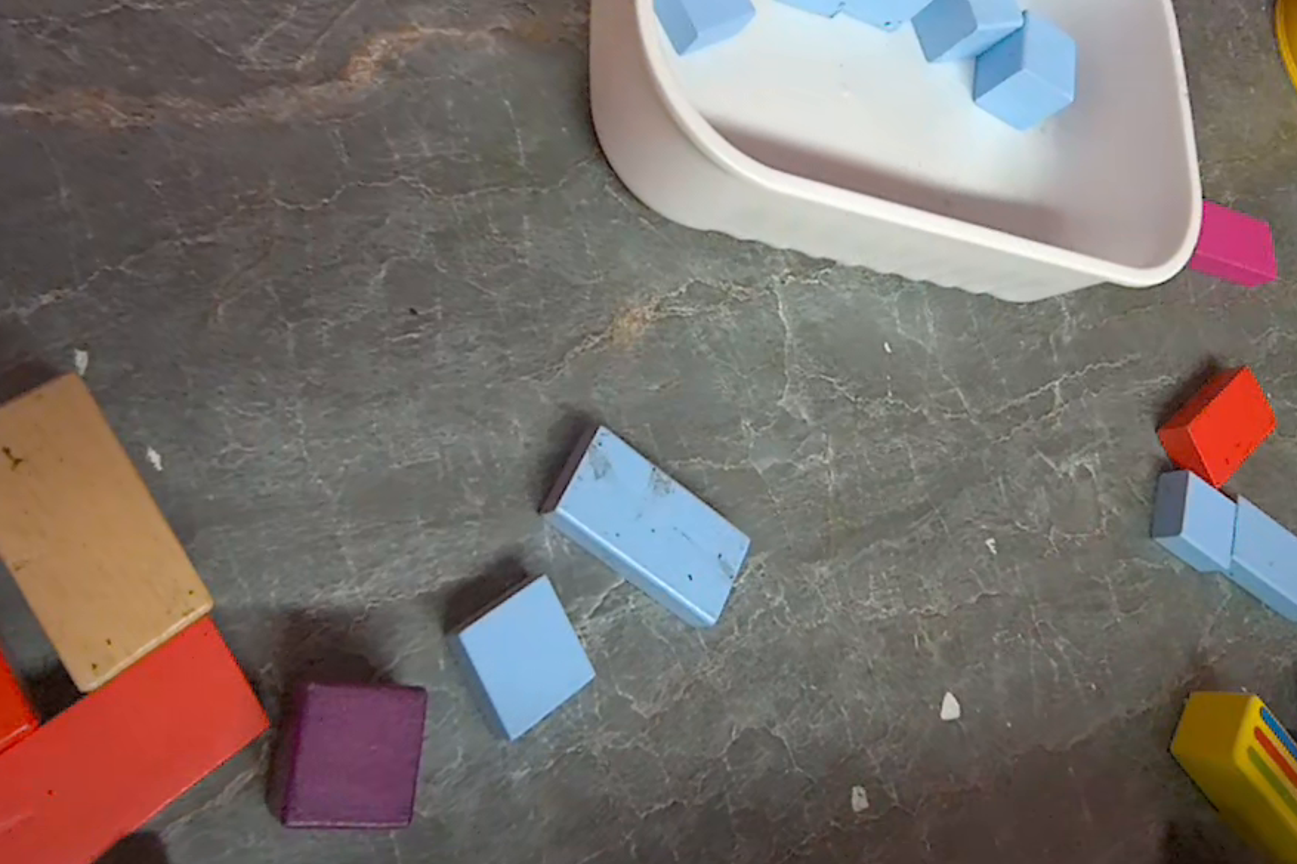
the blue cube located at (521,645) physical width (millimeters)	28
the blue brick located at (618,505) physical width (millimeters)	30
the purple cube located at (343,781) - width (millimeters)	32
